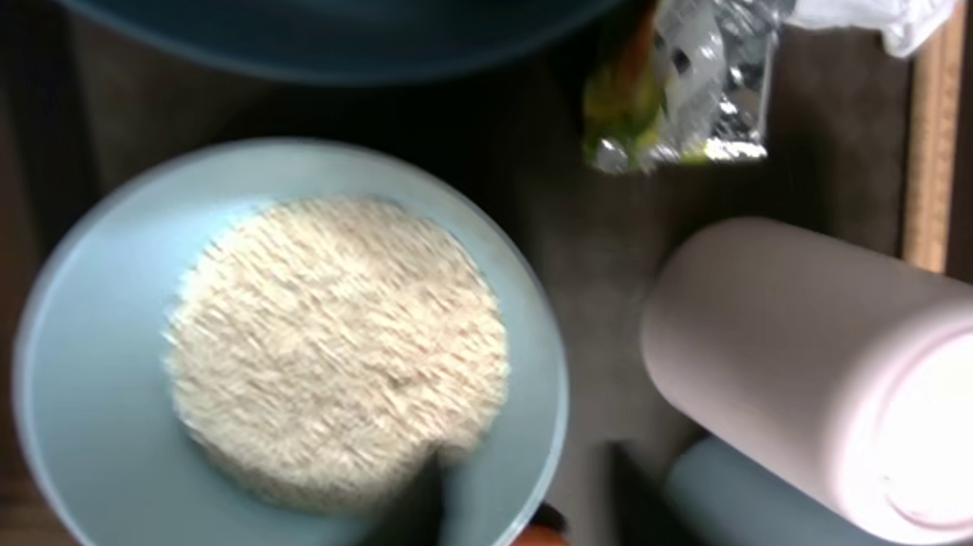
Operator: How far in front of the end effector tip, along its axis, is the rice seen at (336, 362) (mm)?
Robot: 55 millimeters forward.
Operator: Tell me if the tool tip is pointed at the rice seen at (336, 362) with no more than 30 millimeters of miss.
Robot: No.
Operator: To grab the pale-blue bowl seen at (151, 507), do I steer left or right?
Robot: Should be left.
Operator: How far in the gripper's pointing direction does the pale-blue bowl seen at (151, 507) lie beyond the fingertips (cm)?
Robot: The pale-blue bowl seen at (151, 507) is 2.3 centimeters ahead.
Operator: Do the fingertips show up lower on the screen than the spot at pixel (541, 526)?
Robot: No.
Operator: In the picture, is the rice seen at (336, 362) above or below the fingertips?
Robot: In the picture, the rice seen at (336, 362) is above the fingertips.
